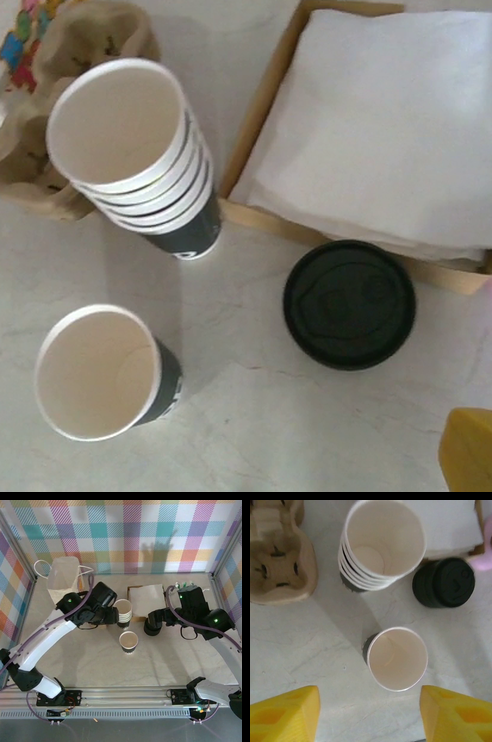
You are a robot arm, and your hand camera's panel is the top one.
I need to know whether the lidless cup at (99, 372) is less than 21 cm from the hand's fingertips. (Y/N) N
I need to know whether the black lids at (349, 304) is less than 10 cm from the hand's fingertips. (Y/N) N
